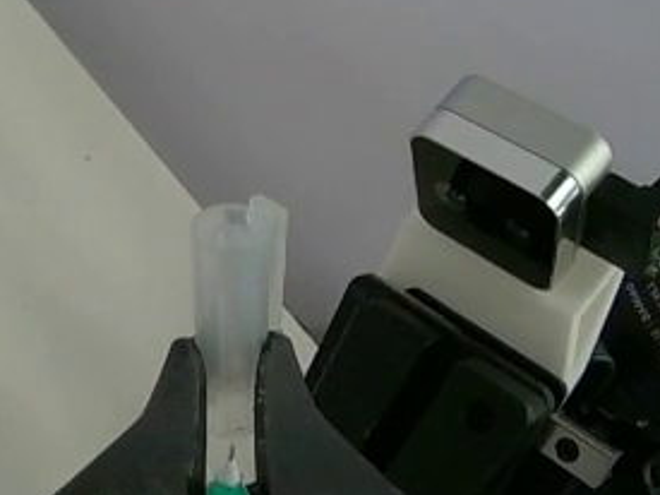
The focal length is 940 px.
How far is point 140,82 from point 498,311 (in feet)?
2.045

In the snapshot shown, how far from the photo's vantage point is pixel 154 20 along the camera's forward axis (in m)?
0.788

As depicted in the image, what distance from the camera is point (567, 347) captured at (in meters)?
0.239

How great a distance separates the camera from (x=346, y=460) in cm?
9.8

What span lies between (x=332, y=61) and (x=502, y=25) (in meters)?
0.137

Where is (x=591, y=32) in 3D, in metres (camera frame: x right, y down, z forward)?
(0.195, -0.162, 0.728)

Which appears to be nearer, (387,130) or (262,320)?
(262,320)

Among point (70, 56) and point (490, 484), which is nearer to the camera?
point (490, 484)

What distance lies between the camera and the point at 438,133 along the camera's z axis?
224mm

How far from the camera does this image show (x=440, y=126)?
0.224 meters

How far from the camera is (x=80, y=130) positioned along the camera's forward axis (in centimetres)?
69.3

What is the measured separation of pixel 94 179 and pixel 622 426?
0.472 metres

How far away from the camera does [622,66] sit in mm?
734

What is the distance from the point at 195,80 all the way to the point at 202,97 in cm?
1.6

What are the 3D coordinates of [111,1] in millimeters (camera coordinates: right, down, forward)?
(-187, -210, 788)

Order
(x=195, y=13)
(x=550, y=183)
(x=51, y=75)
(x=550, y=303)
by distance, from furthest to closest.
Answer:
(x=195, y=13)
(x=51, y=75)
(x=550, y=303)
(x=550, y=183)

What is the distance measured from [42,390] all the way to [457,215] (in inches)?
13.83

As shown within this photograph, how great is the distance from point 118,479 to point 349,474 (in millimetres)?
23

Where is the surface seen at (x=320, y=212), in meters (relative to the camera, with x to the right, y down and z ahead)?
(-0.010, -0.030, 0.829)

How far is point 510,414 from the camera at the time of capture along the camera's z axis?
0.726 ft

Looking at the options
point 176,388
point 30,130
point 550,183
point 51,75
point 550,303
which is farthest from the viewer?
point 51,75

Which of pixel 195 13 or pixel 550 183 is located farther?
pixel 195 13

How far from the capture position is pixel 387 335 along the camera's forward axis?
237mm
